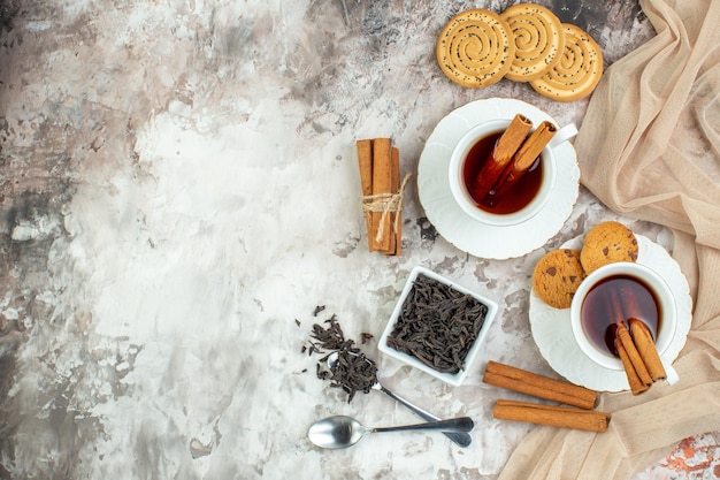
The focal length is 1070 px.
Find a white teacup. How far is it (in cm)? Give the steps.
Location: (536, 199)
Opposite edges: (450, 187), (576, 134)
Span in pixels = sqrt((576 - 450)^2 + (187 - 134)^2) = 137 px
Physical span: about 11.0 cm
Depth = focal length * physical span / span in pixels = 1070 * 11.0 / 137 = 85.9 cm
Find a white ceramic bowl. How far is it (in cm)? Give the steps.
Location: (413, 359)
Opposite edges: (388, 322), (487, 334)
Span in pixels = sqrt((487 - 388)^2 + (334 - 322)^2) = 100 px
Physical span: about 8.3 cm
Depth = focal length * physical span / span in pixels = 1070 * 8.3 / 100 = 88.8 cm
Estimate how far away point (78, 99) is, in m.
0.974
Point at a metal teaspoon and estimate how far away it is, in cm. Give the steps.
Location: (355, 429)
Opposite edges: (307, 434), (474, 424)
Span in pixels = sqrt((474 - 307)^2 + (434 - 424)^2) = 167 px
Physical span: about 14.4 cm
Depth = focal length * physical span / span in pixels = 1070 * 14.4 / 167 = 92.3 cm
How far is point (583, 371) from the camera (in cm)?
90.1
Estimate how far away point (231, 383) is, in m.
0.949
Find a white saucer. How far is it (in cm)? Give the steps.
Location: (467, 225)
Opposite edges: (431, 134), (549, 238)
Span in pixels = sqrt((549 - 431)^2 + (238 - 134)^2) = 157 px
Physical span: about 13.2 cm
Depth = focal length * physical span / span in pixels = 1070 * 13.2 / 157 = 90.0 cm
